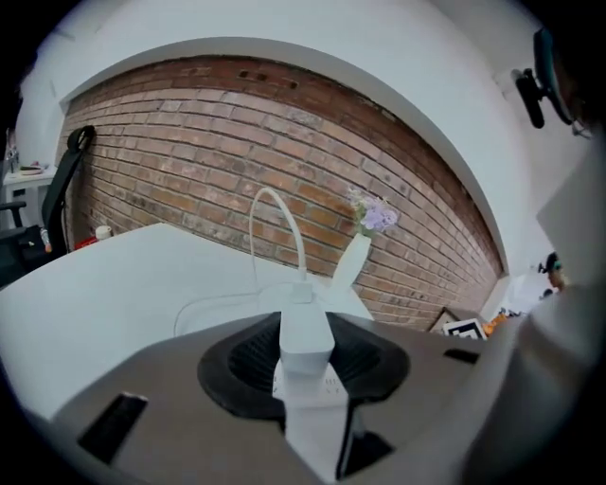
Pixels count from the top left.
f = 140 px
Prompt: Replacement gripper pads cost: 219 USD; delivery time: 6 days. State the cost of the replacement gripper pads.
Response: The replacement gripper pads cost 219 USD.

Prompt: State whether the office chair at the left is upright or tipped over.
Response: Upright

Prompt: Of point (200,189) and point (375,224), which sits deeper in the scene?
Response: As for point (200,189) and point (375,224), the farther away is point (200,189).

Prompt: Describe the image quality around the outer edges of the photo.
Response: The edges are curved by wide-angle distortion and the corners fade to black.

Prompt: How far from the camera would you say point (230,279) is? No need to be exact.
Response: The z-distance from the camera to point (230,279) is 33 cm.

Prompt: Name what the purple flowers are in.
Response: A white vase

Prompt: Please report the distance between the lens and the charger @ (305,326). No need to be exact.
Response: The camera sees the charger @ (305,326) at a depth of 9 cm.

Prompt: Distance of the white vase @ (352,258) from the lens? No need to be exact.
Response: The scene depth at the white vase @ (352,258) is 43 cm.

